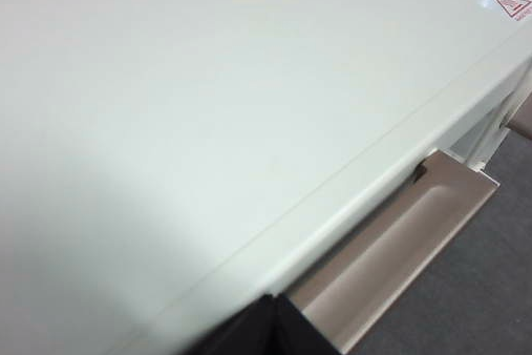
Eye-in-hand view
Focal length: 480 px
Query: Looking at the gripper, is the handle off to its left or its right? Reply in plain English.
Result: Right, judging by the image.
Query: How far would my fingertips travel in a straight line to get to the point? (Unit: cm) Reply in plain English.
Result: Looks like 0.8 cm.
Query: By how much should the gripper move forward to bring its tips level with the handle? (Unit: cm) Reply in plain English.
Result: Roughly 3.6 cm ahead of the tips.
